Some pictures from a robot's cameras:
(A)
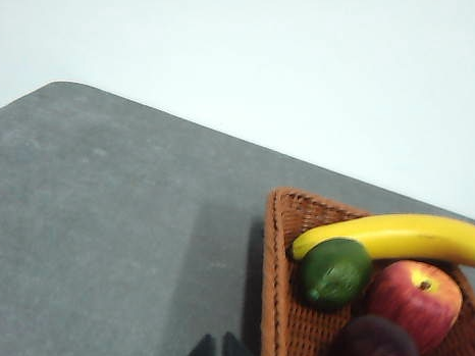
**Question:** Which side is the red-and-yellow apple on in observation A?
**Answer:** right

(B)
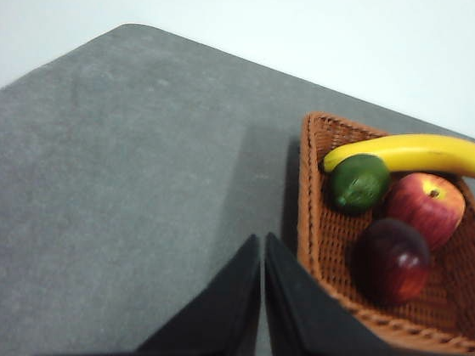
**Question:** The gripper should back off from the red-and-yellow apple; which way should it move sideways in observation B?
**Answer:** left

